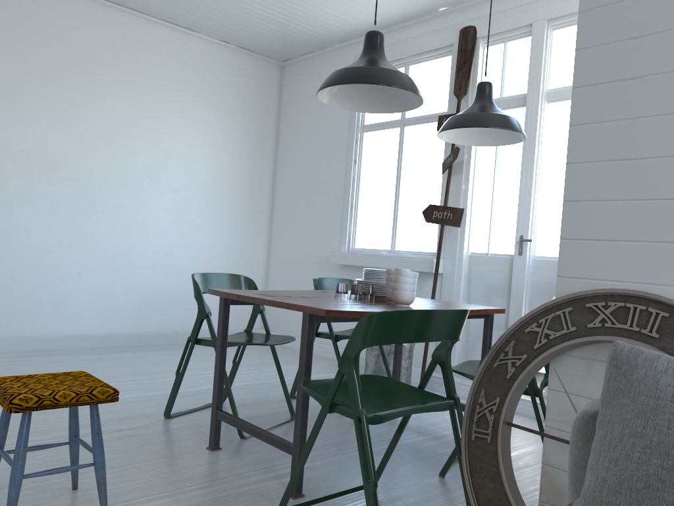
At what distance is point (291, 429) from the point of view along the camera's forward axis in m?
3.90

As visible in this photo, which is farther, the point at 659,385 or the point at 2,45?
the point at 2,45

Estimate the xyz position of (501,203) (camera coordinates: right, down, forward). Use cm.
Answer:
(148, -54, 525)

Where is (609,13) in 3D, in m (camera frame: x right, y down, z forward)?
(1.02, -0.94, 2.20)

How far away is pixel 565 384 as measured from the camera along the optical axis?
2253mm

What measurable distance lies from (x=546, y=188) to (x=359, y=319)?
2.69 meters

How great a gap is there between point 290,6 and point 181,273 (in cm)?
321

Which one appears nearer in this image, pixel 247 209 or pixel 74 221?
pixel 74 221

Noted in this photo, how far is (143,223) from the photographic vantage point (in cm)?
658

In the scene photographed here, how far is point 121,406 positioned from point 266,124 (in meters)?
4.53

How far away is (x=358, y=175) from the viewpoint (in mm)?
6620

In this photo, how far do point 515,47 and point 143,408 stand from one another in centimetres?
433

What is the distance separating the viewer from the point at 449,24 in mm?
5708

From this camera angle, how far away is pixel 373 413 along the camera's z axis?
2316 mm

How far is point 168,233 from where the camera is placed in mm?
6797

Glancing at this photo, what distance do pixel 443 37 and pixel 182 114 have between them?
3.08 metres

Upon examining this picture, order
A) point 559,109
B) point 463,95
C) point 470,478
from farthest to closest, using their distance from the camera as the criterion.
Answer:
point 463,95, point 559,109, point 470,478

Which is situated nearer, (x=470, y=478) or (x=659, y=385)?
(x=659, y=385)

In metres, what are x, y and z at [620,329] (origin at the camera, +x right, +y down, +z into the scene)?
(0.99, 0.23, 2.04)

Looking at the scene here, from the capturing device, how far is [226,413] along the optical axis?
10.9 feet

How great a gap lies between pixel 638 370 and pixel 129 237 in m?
5.86

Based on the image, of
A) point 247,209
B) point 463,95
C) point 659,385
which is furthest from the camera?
point 247,209

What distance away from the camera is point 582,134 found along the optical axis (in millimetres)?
2251
